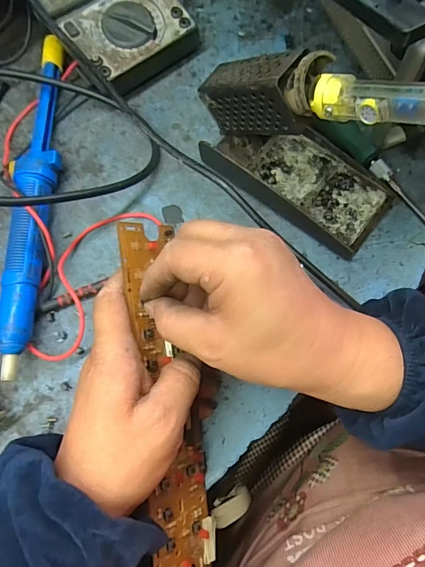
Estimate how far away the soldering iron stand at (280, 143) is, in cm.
31.3
